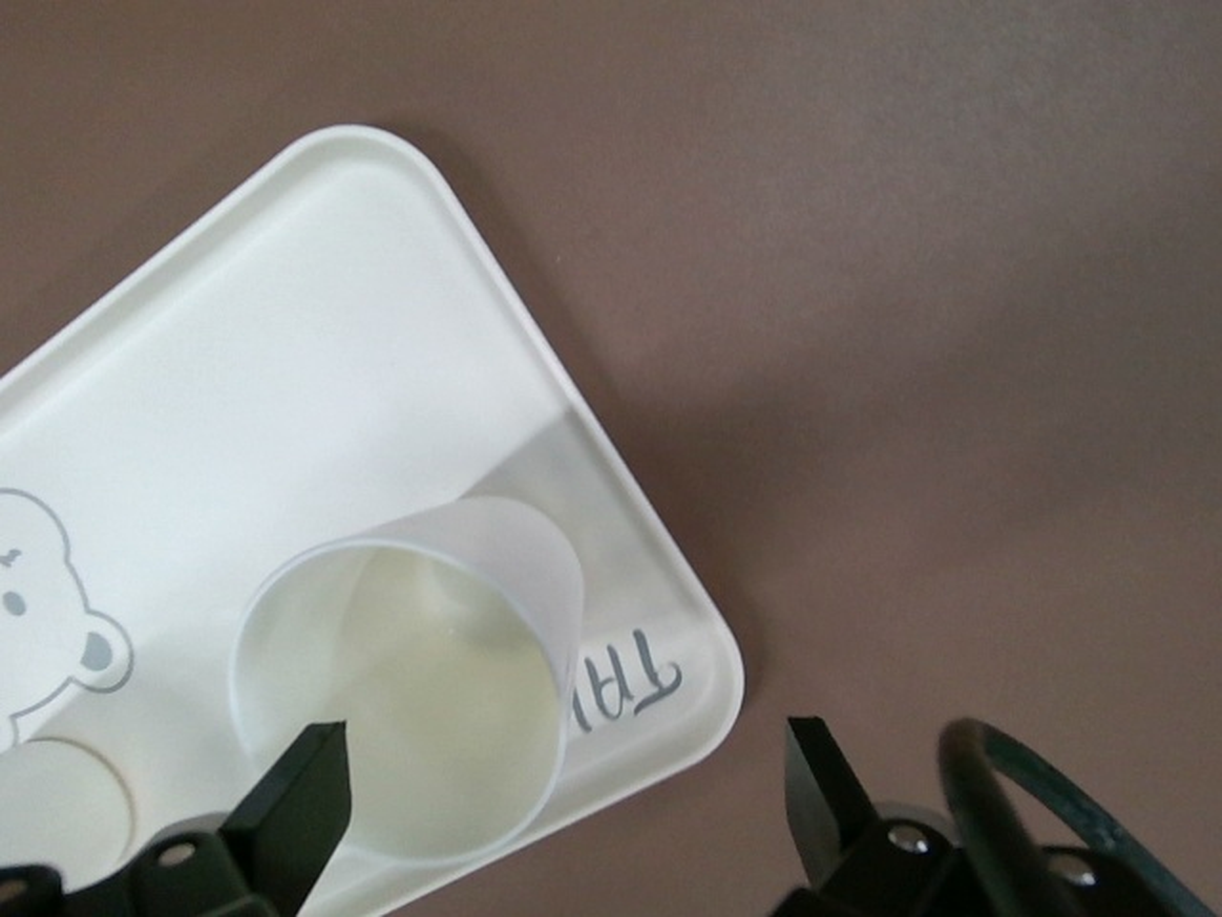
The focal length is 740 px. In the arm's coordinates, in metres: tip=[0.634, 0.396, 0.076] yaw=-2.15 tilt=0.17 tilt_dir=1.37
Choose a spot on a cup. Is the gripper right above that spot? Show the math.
Cup: pixel (411, 705)
Where the gripper would land: (566, 730)
Gap right in the picture ≈ -0.051 m
Gap up in the picture ≈ -0.015 m (measured in the arm's xy plane; from this camera angle, the point appears above the landing spot)
Picture right, in the arm's axes = (cos(yaw), sin(yaw)) = (cos(-2.15), sin(-2.15)) = (-0.547, -0.837)
Picture up, in the arm's axes = (-sin(yaw), cos(yaw)) = (0.837, -0.547)
Move = gap right · picture right + gap up · picture up = -0.051 · (-0.547, -0.837) + (-0.015) · (0.837, -0.547) = (0.015, 0.051) m
Goal = tip + move = (0.634, 0.396) + (0.015, 0.051) = (0.649, 0.447) m
Length of the move = √(0.015² + 0.051²) = 0.053 m
Lined up (within 0.02 m)? 0.053 ≥ 0.02, so no
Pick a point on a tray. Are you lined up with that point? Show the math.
Tray: pixel (287, 346)
Where the gripper would land: (566, 730)
Gap right in the picture ≈ -0.104 m
Gap up in the picture ≈ 0.084 m
Picture right, in the arm's axes = (cos(yaw), sin(yaw)) = (cos(-2.15), sin(-2.15)) = (-0.547, -0.837)
Picture up, in the arm's axes = (-sin(yaw), cos(yaw)) = (0.837, -0.547)
Move = gap right · picture right + gap up · picture up = -0.104 · (-0.547, -0.837) + 0.084 · (0.837, -0.547) = (0.127, 0.041) m
Goal = tip + move = (0.634, 0.396) + (0.127, 0.041) = (0.761, 0.437) m
Length of the move = √(0.127² + 0.041²) = 0.133 m
Lined up (within 0.02 m)? 0.133 ≥ 0.02, so no
